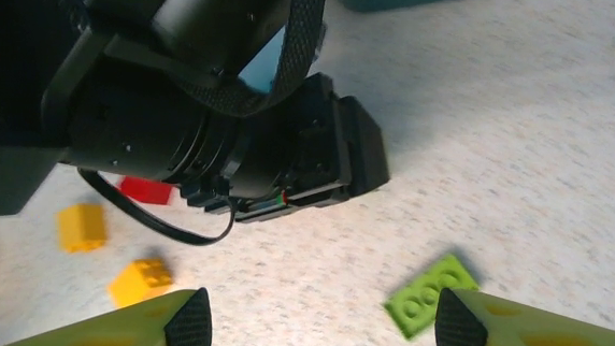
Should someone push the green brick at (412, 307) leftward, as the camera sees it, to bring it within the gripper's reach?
yes
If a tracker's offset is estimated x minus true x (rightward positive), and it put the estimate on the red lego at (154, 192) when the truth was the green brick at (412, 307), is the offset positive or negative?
negative
